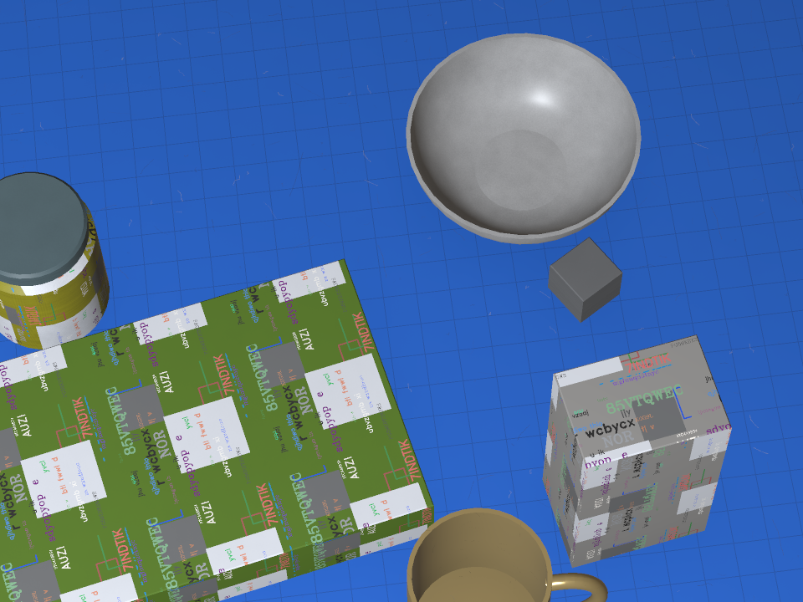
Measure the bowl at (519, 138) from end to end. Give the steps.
Real size ≈ 15.6 cm
Opposite edges: (424, 190), (623, 83)
Size in pixels = √((623 - 424)² + (190 - 83)²) = 226 px
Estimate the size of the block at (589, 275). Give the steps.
Real size ≈ 4.5 cm
Opposite edges: (559, 298), (610, 260)
Size in pixels = √((610 - 559)² + (298 - 260)²) = 64 px
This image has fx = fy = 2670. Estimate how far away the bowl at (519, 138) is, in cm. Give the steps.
Distance = focal length × real size / size in pixels = 2670 × 15.6 / 226 = 184.3 cm
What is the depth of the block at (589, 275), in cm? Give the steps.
Distance = focal length × real size / size in pixels = 2670 × 4.5 / 64 = 187.7 cm
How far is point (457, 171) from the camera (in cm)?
185.6
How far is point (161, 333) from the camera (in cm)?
175.6
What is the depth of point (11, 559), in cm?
168.9
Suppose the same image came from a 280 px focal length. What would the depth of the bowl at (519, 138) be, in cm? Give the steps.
Distance = focal length × real size / size in pixels = 280 × 15.6 / 226 = 19.3 cm
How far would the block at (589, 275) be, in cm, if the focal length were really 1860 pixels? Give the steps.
Distance = focal length × real size / size in pixels = 1860 × 4.5 / 64 = 130.8 cm
